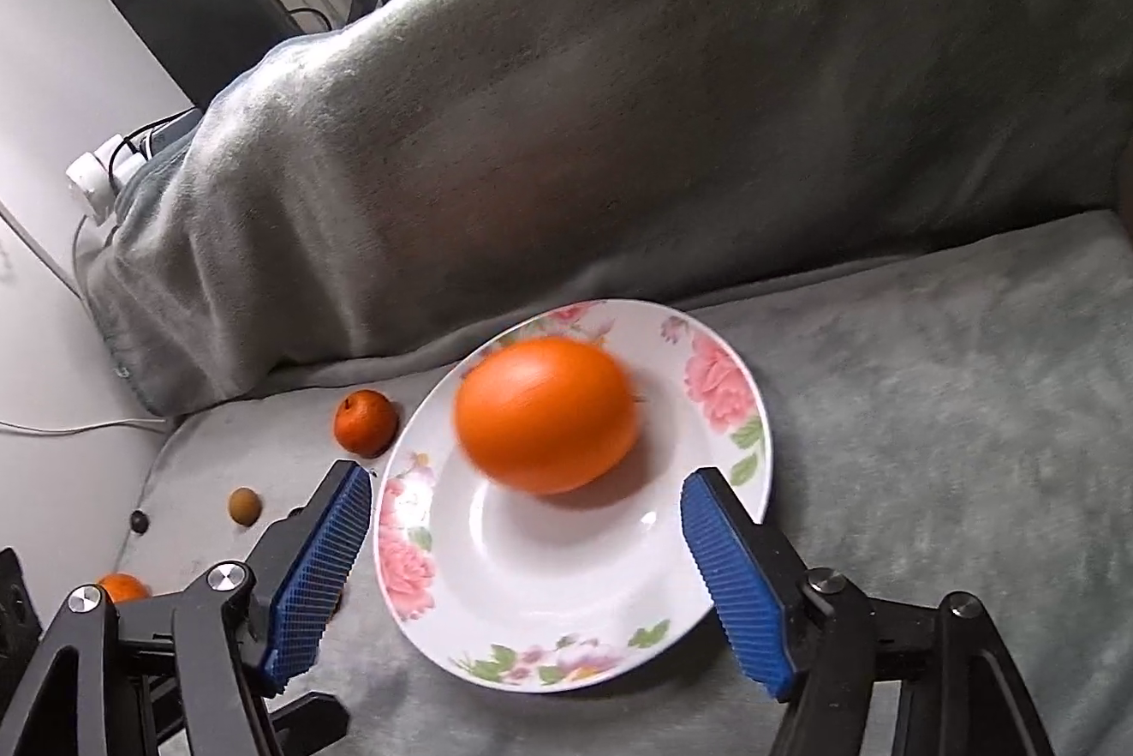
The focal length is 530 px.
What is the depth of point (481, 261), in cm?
27.7
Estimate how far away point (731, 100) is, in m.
0.184
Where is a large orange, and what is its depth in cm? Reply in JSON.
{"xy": [544, 415], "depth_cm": 19.4}
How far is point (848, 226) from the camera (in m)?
0.212
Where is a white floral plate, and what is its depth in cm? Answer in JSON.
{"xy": [525, 593], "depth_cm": 20.2}
